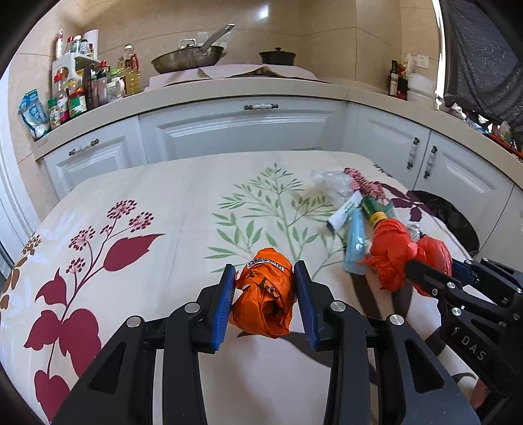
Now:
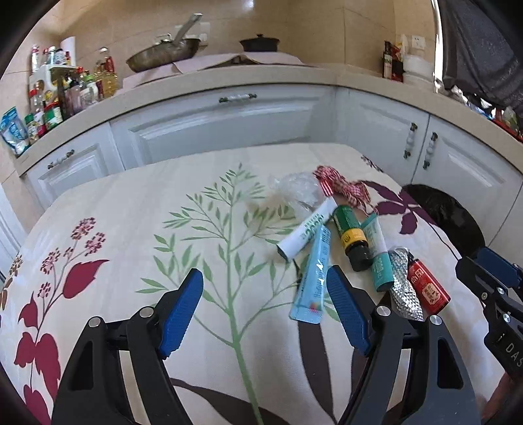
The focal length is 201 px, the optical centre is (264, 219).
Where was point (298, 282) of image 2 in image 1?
[344, 247]
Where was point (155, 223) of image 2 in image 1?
[209, 205]
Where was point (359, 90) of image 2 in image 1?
[368, 106]
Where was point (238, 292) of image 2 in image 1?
[301, 254]
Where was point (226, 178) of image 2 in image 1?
[266, 174]
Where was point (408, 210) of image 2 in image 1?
[414, 205]
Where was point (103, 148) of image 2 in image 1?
[129, 141]
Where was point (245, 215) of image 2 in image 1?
[292, 201]
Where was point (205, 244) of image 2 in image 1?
[265, 220]
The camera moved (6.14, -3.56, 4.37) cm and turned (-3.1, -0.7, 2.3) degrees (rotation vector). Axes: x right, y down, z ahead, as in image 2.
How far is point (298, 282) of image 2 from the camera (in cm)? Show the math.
Match in image 1: (344, 247)
Lens distortion: too large to triangulate
Depth ≈ 15.8 cm
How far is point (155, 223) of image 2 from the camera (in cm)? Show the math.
Match in image 1: (209, 205)
Lens distortion: too large to triangulate
Depth ≈ 21.8 cm
